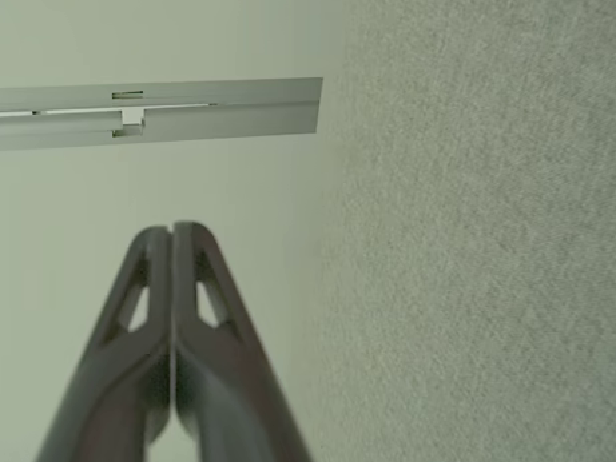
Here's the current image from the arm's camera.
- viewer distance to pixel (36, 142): 70.8 cm
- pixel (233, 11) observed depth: 68.7 cm
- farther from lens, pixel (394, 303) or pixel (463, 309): pixel (394, 303)
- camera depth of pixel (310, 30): 72.3 cm
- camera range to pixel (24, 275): 80.8 cm
